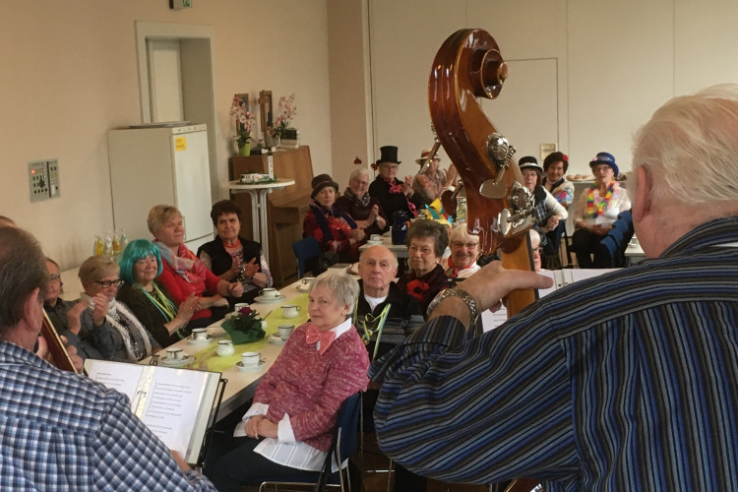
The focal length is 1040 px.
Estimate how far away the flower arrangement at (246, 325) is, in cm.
485.2
